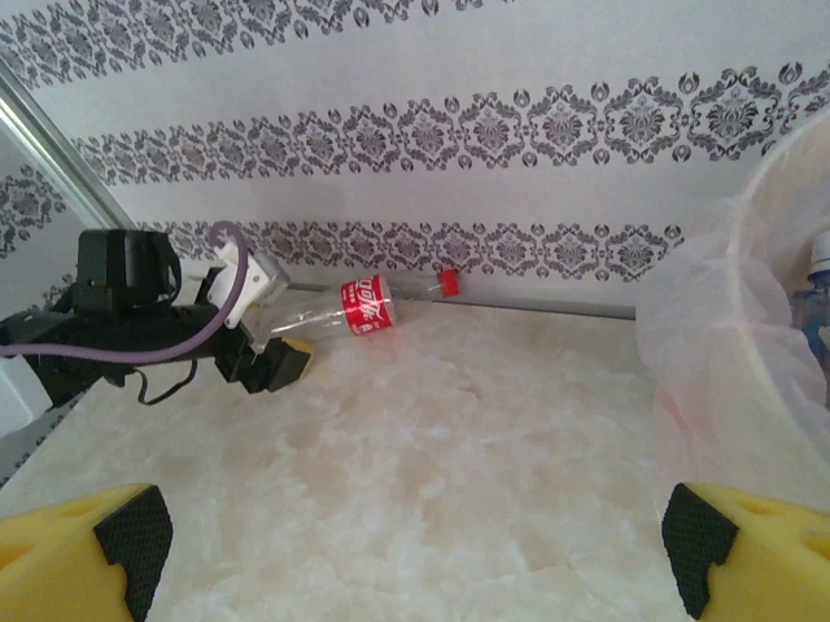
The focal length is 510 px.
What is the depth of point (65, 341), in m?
0.371
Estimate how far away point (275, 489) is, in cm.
49.2
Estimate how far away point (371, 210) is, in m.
0.559
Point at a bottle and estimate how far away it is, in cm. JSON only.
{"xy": [358, 307], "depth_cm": 55.8}
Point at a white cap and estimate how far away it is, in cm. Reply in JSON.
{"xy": [820, 258], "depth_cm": 21.4}
